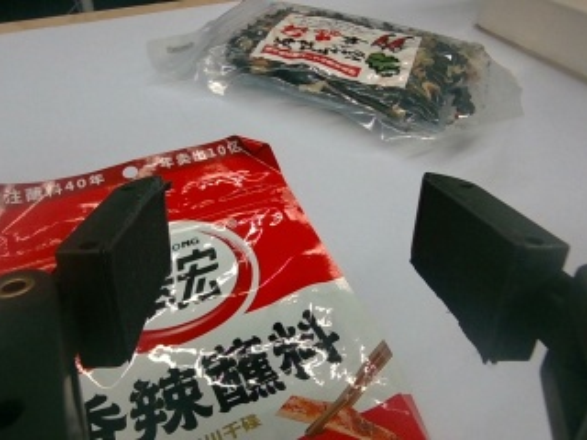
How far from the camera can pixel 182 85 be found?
1.000ft

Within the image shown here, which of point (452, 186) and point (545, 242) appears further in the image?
point (452, 186)

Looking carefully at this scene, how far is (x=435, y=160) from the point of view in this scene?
274 mm

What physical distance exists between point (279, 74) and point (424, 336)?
206 mm

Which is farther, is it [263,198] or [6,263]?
[263,198]

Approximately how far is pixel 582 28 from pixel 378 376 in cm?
37.1

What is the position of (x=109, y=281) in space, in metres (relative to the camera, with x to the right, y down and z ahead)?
(-0.034, 0.011, 0.072)

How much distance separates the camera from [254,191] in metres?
0.22

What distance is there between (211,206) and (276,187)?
3.8 centimetres

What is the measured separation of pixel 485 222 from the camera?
85 mm

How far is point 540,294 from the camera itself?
0.262 ft

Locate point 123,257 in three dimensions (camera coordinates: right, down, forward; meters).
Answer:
(-0.034, 0.007, 0.077)

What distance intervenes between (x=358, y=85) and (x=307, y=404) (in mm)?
218

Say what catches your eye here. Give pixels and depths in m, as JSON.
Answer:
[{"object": "red packet", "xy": [246, 303], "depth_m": 0.176}]

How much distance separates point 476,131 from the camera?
0.30 meters

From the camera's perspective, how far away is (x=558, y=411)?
0.07 meters

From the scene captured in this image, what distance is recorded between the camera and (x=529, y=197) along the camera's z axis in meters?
0.26

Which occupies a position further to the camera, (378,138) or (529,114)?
(529,114)
